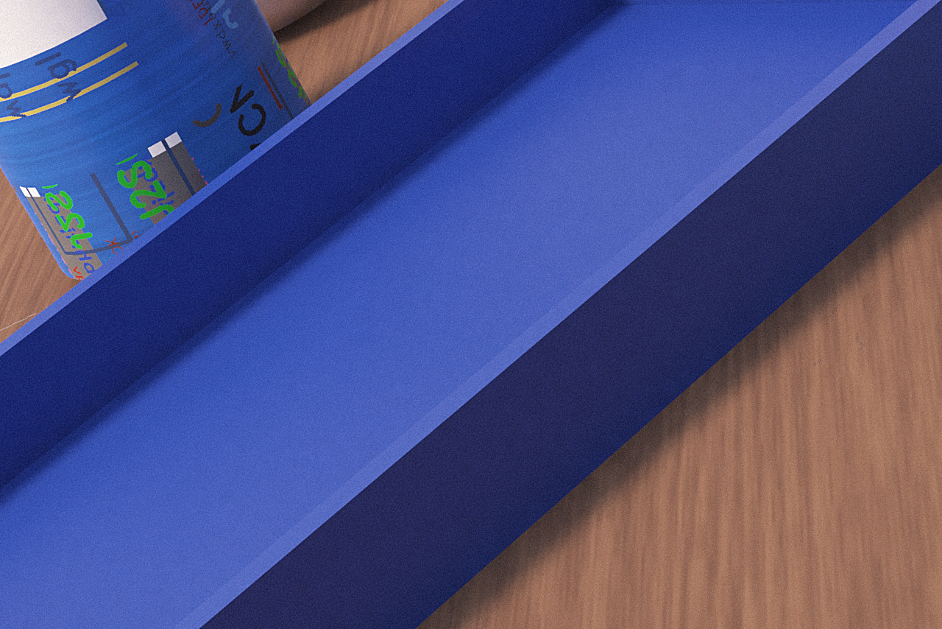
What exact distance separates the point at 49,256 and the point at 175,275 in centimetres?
12.4

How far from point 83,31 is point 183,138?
0.123 ft

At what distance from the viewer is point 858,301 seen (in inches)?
24.12

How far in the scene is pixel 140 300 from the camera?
0.74 m

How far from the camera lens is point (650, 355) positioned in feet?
2.00

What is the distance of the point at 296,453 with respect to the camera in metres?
0.67

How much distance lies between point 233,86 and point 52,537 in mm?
153

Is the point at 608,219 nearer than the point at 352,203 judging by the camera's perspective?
Yes

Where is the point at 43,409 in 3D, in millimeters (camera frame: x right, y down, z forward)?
(-100, 22, 733)

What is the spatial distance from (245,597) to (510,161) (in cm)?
22.0

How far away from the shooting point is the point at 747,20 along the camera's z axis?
0.76 meters

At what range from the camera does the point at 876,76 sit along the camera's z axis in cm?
63.7

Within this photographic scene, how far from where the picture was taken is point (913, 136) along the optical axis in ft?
2.11

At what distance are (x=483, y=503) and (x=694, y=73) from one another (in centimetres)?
19.2

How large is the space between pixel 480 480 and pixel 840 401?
0.07 m

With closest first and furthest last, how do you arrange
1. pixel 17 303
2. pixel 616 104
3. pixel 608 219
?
pixel 608 219 → pixel 616 104 → pixel 17 303

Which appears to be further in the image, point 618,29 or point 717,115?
point 618,29

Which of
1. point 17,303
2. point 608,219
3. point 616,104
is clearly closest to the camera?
point 608,219

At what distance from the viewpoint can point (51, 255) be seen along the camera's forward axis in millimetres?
866

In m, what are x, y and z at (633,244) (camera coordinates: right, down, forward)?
(0.032, -0.014, 0.612)

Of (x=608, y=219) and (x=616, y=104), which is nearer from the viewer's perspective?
(x=608, y=219)

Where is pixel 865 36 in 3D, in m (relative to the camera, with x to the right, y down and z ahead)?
(0.090, -0.064, 0.719)

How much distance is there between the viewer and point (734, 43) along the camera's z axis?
0.75m
